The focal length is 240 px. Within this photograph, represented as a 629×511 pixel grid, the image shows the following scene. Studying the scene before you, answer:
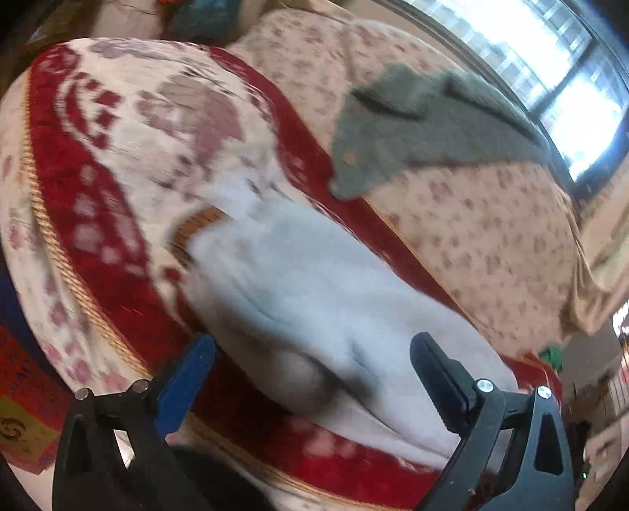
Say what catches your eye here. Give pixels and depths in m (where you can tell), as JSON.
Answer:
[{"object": "light grey pants", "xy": [315, 299]}, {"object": "floral bedcover", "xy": [472, 220], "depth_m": 0.513}, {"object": "green fleece garment", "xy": [413, 134], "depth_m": 0.437}, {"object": "red-and-cream patterned blanket", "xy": [98, 165]}, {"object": "bright window", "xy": [550, 71]}]

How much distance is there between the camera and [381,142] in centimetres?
45.2

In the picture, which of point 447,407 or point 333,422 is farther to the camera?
point 333,422

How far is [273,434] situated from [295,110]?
56.7cm

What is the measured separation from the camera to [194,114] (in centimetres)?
23.5

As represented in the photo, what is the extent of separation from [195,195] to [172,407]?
0.253 m

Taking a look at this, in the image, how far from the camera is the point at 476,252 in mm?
525

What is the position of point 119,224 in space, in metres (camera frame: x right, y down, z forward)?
(-0.179, -0.037, 0.170)

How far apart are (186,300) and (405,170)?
50.5 centimetres

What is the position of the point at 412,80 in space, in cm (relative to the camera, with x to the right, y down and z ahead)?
(22.5, -41.5, 39.3)

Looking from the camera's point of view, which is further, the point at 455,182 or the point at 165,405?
the point at 455,182

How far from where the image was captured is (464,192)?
19.83 inches

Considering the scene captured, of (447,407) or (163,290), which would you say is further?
(163,290)

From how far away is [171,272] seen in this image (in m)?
0.189

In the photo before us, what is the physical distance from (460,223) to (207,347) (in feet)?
1.983

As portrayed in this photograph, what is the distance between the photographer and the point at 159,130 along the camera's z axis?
19.2 centimetres

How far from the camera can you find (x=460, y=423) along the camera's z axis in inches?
2.38

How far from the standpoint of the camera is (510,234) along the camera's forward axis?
511 mm
